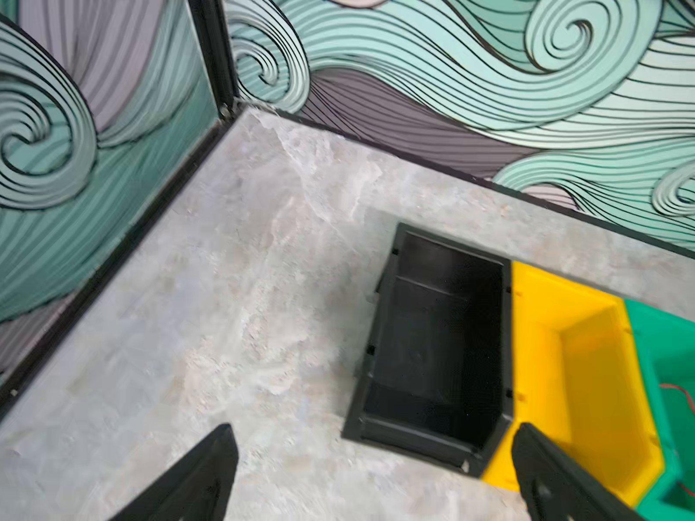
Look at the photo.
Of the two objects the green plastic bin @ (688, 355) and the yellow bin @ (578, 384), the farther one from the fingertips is the green plastic bin.
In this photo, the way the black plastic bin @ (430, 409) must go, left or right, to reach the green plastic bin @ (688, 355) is right.
